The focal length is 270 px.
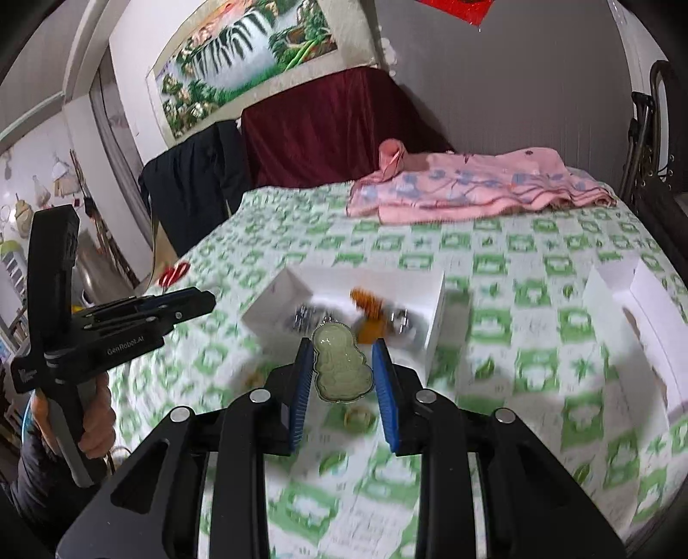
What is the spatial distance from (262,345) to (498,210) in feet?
1.245

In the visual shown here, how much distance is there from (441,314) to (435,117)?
2.146ft

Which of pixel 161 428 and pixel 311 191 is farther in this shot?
pixel 311 191

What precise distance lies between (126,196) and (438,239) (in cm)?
288.6

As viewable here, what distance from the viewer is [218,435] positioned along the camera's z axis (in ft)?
0.205

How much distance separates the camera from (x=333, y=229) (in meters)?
0.449

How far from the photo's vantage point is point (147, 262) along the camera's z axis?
2258 millimetres

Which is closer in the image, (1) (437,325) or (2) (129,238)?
(1) (437,325)

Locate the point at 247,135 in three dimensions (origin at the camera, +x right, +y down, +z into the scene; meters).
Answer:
(-0.281, -0.438, 0.664)

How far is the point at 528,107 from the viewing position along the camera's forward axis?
457 millimetres

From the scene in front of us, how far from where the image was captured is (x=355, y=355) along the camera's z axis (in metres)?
0.130

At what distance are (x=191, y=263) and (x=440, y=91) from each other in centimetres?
78.4

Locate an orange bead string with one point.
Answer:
(366,301)

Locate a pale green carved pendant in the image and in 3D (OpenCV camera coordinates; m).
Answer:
[342, 366], at (0.000, 0.042, 0.126)

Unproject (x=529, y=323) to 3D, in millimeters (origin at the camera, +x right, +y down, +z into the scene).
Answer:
(178, 39, 202)

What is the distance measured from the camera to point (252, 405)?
0.071m

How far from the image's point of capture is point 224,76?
2.342ft

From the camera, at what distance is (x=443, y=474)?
0.149 ft

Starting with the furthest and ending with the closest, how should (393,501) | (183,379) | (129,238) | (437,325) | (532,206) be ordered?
(129,238)
(532,206)
(183,379)
(437,325)
(393,501)
